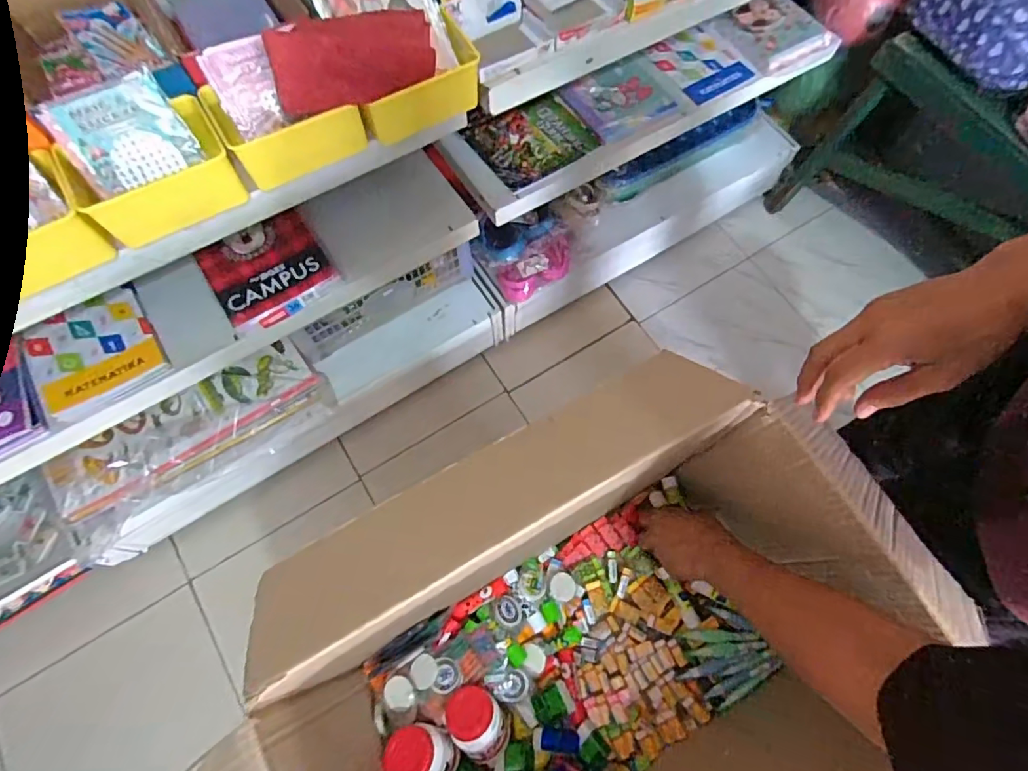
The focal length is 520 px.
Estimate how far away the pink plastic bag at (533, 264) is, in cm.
113.1
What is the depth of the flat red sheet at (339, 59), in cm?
59.9
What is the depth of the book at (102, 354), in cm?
77.5
